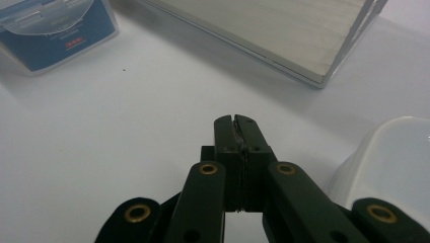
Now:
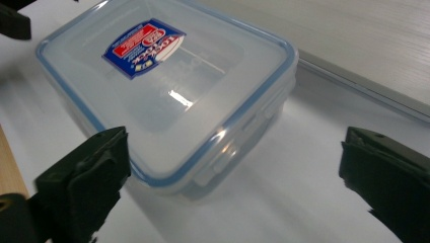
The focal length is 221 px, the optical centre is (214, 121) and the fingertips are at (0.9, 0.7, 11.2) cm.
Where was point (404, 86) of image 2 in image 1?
[295, 57]
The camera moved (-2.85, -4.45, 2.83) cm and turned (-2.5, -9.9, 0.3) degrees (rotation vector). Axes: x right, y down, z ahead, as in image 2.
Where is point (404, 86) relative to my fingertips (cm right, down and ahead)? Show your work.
Match in image 1: (295, 57)
Lens distortion: small
Without the rotation = (295, 57) rotated by (2.5, 9.9, -0.3) degrees = (343, 40)
Shift in x = 343 - 404 = -61 px
Pixels from centre = 343 - 214 = 129 px
Depth = (focal length × move right - pixels from centre × move ahead) / shift = (221 × (-2.85) - 129 × 2.83) / (-61) = (-629.85 - 365.07) / (-61) = -994.92 / (-61) = 16.3 cm
Right of the camera = (x - centre x) × depth / focal length = (404 - 214) × 16.3 / 221 = 14.0 cm
Down from the camera = (y - centre y) × depth / focal length = (86 - 121) × 16.3 / 221 = -2.6 cm
From the fingertips = (right, down, depth) - fingertips = (14.0, -2.6, 16.3) - (0.9, 0.7, 11.2) = (13.1, -3.3, 5.1) cm
Between the fingers? no
